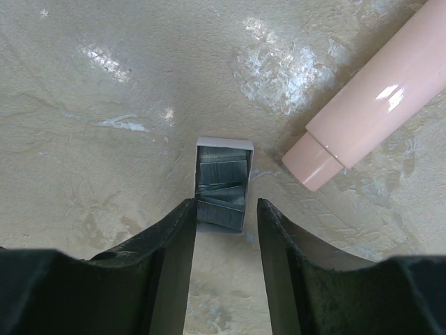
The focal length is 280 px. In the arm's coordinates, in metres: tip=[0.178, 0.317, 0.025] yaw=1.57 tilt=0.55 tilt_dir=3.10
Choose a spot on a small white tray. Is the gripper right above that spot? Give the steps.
Small white tray: pixel (223, 144)
Going straight down, the gripper lands at: (226, 203)
Gap right in the image ≈ -0.001 m
Gap up in the image ≈ 0.031 m
Image right, in the arm's axes = (cos(yaw), sin(yaw)) = (cos(1.57), sin(1.57)) = (0.001, 1.000)
Image up, in the arm's axes = (-sin(yaw), cos(yaw)) = (-1.000, 0.001)
Move = gap right × image right + gap up × image up = -0.001 × (0.001, 1.000) + 0.031 × (-1.000, 0.001) = (-0.031, -0.001) m
Target = tip + move = (0.178, 0.317) + (-0.031, -0.001) = (0.147, 0.316) m
Distance to move = √((-0.031)² + (-0.001)²) = 0.031 m
Lined up (within 0.02 m)? 0.031 ≥ 0.02, so no
